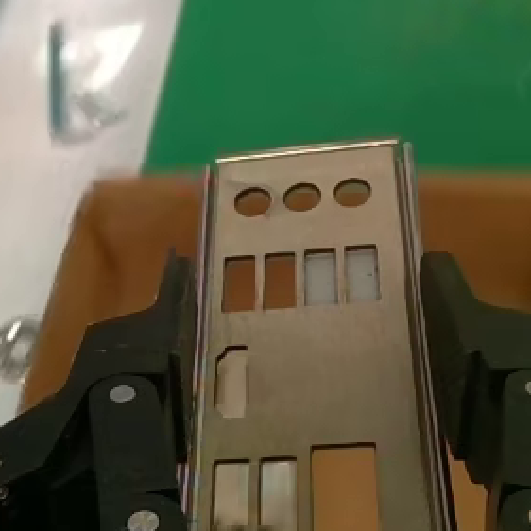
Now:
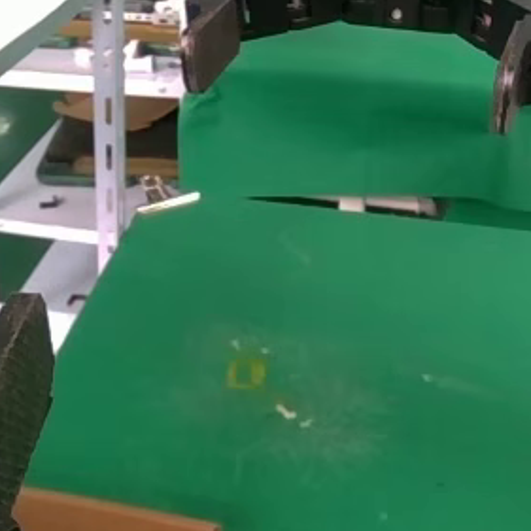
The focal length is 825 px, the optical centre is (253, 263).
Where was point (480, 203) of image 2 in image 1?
out of view
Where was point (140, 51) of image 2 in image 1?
out of view
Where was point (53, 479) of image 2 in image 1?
hidden
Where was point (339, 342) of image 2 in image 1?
out of view
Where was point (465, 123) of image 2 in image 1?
out of view
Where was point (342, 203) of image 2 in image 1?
out of view
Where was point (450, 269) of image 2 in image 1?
out of view
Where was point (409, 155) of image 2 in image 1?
out of view
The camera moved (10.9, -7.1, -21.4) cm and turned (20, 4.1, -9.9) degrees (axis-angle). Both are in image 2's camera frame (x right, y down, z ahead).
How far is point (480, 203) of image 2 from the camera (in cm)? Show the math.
Same point in image 1: out of view, so can't triangulate
Depth by eye ≈ 142.0 cm
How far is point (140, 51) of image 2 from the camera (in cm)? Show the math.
Same point in image 1: out of view, so can't triangulate
Depth by eye ≈ 161.5 cm
